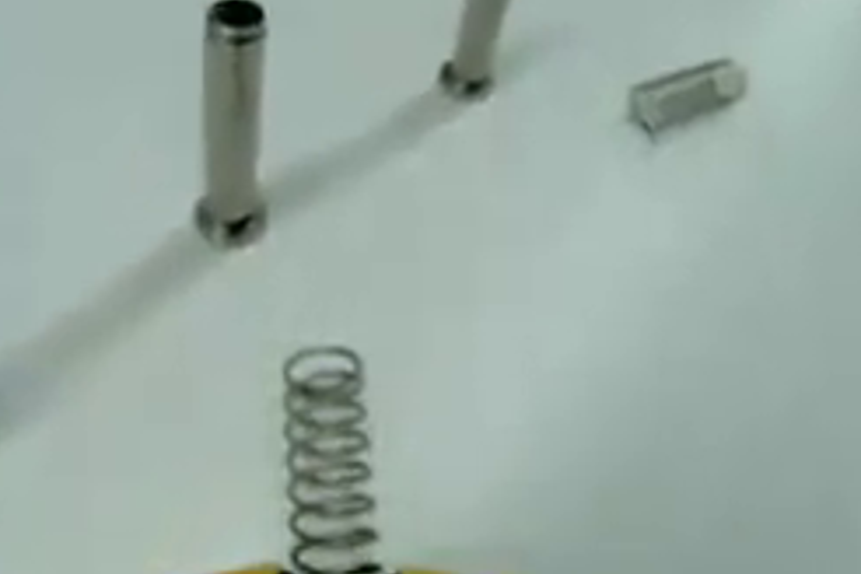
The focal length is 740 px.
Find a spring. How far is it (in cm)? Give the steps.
Location: (330, 470)
Opposite edges: (285, 488), (369, 484)
Apparent span = √((369 − 285)² + (488 − 484)²) = 84 px
True span ≈ 1.6 cm
Distance from the camera = focal length × true span ÷ apparent span = 740 × 1.6 ÷ 84 = 14.1 cm
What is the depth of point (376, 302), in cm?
16.5
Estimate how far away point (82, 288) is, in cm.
15.9
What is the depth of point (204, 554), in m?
0.123
